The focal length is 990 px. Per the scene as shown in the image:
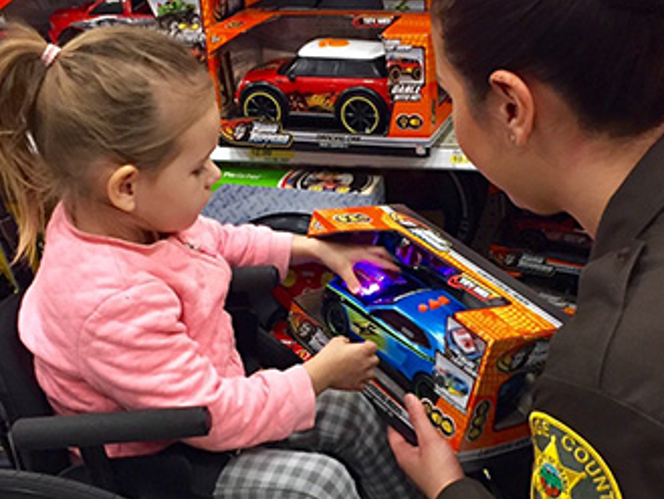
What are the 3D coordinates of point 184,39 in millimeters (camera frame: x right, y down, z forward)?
(-253, -361, 1730)

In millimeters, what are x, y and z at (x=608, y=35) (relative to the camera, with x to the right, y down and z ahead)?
(235, -182, 837)

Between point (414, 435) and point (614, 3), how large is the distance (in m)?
0.70

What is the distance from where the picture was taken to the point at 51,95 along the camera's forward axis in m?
1.22

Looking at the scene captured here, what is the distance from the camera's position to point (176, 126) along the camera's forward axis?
1.21 meters

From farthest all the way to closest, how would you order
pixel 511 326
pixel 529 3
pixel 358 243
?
pixel 358 243 > pixel 511 326 > pixel 529 3

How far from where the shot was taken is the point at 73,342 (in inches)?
47.8

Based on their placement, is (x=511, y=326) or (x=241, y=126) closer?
(x=511, y=326)

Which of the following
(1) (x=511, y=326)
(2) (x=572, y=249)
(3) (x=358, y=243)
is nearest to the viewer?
(1) (x=511, y=326)

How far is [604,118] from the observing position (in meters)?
0.90

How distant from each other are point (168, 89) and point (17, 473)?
0.48 metres

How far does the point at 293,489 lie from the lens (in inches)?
49.3

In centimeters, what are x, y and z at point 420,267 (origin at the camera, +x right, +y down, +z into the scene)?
(13, 3, 145)

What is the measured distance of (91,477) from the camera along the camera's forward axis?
120 centimetres

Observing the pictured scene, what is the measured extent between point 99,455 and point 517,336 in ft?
1.70

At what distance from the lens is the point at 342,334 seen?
1499 mm

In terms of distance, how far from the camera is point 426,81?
5.31ft

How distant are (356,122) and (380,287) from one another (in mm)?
357

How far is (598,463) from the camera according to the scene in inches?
32.5

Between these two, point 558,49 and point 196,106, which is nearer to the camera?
point 558,49

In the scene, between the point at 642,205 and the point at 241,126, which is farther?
the point at 241,126

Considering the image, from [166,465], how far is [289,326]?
1.41 ft

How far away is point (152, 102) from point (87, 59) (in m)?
0.10
